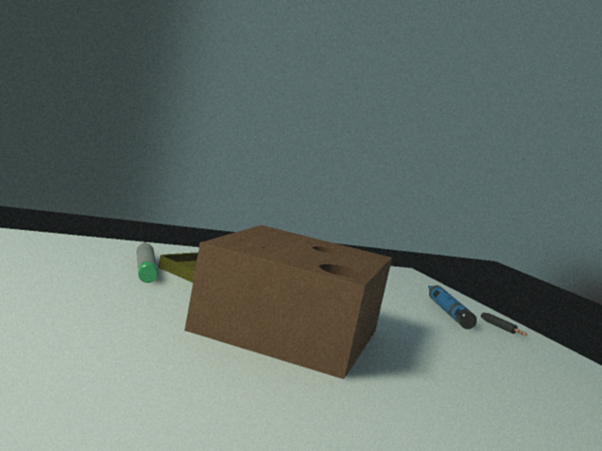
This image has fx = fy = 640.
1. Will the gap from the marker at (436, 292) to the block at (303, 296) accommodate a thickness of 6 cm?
Yep
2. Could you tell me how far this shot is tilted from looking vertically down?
81°
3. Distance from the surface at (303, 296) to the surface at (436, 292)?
29 cm
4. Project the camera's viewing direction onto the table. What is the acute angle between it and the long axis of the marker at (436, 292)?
9°
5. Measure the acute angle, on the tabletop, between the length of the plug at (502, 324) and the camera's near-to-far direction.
37°
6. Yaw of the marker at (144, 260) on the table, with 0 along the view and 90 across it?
17°
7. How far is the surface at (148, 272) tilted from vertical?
0°
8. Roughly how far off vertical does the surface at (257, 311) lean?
0°
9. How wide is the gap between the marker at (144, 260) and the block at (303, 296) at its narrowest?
7 cm
